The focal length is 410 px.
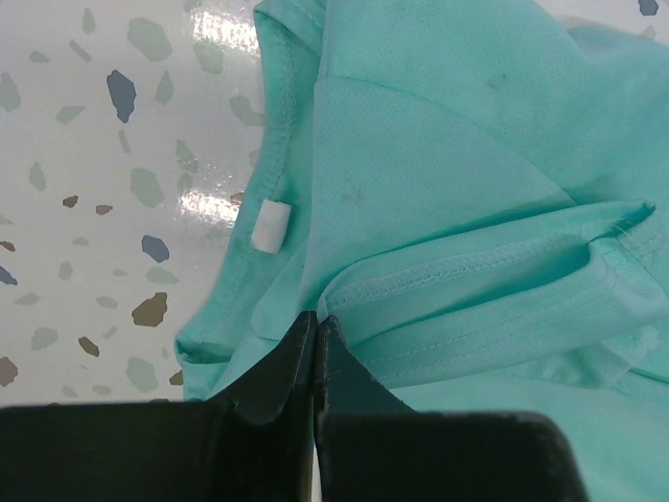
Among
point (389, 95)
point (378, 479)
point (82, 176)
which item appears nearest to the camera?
point (378, 479)

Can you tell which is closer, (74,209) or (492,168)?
(492,168)

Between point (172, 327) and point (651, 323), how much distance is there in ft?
0.769

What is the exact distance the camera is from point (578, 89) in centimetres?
16.6

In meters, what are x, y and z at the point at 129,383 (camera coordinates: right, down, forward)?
(-0.124, 0.075, 0.236)

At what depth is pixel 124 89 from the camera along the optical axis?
0.183 metres

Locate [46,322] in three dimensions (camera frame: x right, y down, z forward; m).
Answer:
(-0.164, 0.038, 0.224)

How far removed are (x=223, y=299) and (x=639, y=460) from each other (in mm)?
261

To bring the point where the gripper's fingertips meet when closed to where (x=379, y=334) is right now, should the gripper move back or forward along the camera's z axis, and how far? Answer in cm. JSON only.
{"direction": "forward", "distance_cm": 3.0}

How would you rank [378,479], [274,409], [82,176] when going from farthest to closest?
[82,176] > [274,409] > [378,479]

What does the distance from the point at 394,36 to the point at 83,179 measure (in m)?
0.160

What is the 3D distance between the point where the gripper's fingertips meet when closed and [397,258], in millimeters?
45

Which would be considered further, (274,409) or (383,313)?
(383,313)

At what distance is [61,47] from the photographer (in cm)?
17.8

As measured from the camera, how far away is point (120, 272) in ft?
0.698

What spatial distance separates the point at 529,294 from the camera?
170 millimetres

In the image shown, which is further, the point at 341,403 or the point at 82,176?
the point at 82,176

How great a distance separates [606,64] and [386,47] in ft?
0.297

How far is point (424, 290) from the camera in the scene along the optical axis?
16.9 centimetres

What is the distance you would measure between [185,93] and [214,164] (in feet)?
0.110

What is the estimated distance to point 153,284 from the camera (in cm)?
21.5

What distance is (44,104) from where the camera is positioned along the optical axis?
0.186 meters

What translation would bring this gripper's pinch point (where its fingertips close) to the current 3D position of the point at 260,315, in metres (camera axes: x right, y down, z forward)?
(-0.033, 0.006, 0.058)

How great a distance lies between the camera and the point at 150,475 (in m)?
0.030

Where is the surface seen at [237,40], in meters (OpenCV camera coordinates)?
(-0.045, -0.093, 0.175)

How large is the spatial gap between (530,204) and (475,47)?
0.231 feet

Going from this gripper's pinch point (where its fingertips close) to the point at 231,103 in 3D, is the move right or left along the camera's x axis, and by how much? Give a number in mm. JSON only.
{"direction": "left", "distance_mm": 42}
